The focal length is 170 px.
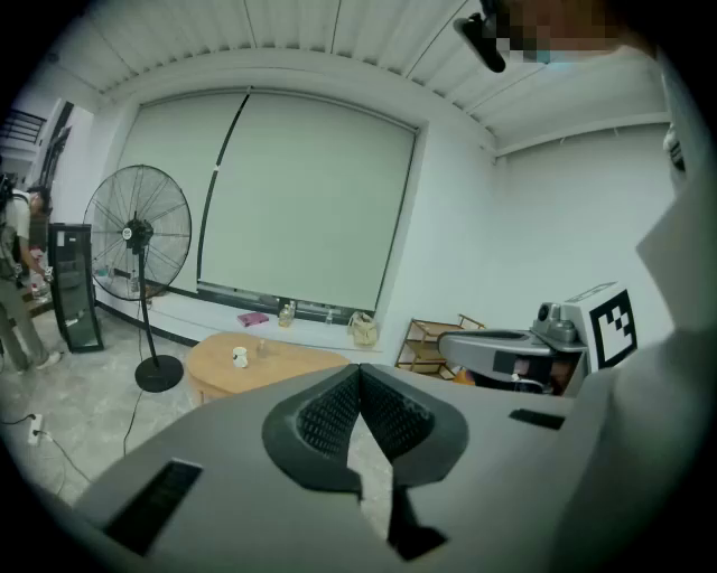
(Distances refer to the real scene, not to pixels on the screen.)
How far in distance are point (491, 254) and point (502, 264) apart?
180 millimetres

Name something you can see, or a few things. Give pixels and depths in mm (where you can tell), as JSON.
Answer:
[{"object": "standing fan", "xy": [137, 241]}, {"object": "small white container", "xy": [238, 357], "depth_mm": 648}]

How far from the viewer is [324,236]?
4.505 feet

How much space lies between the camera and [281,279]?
1358mm

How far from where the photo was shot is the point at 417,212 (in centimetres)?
132.4

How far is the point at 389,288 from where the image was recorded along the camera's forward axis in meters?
1.475

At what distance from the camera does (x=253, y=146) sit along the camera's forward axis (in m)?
1.061

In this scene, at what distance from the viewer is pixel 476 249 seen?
1.554 metres

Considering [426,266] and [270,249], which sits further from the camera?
[426,266]

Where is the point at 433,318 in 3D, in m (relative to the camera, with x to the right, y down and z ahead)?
(0.737, 0.341, 1.569)

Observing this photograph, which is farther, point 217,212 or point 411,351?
point 411,351

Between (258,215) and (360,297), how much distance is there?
1.131 meters

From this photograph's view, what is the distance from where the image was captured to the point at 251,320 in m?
1.247

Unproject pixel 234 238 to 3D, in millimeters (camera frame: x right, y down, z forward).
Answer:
(-1021, -374, 1196)

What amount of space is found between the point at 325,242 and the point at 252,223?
629 millimetres

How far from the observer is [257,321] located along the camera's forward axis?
1263mm

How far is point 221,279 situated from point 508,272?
275.1cm

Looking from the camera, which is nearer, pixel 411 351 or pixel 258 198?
pixel 258 198
